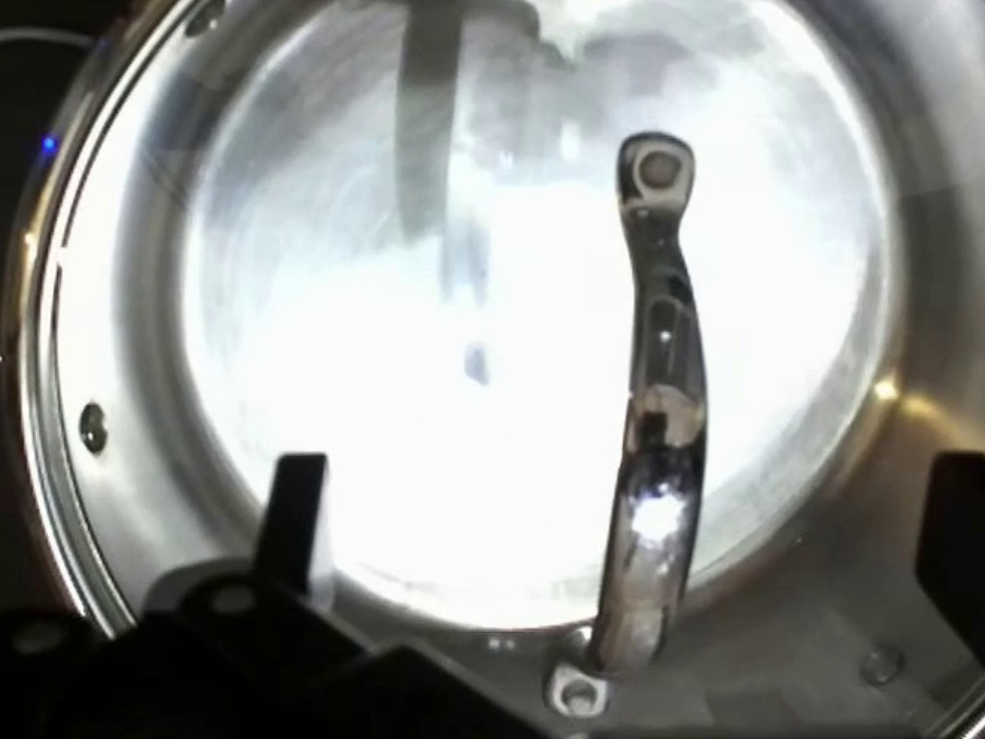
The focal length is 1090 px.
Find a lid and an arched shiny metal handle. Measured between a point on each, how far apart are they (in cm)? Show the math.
Lid: pixel (346, 268), depth ≈ 34.1 cm
Arched shiny metal handle: pixel (665, 422), depth ≈ 18.2 cm
Difference across the image ≈ 7.8 cm
Depth difference = 34.1 − 18.2 = 15.9 cm
Straight-line distance = √(difference across the image² + depth difference²) = √(7.8² + 15.9²) = 17.7 cm
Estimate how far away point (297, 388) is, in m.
0.350
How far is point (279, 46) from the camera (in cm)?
31.8
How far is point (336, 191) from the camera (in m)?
0.334
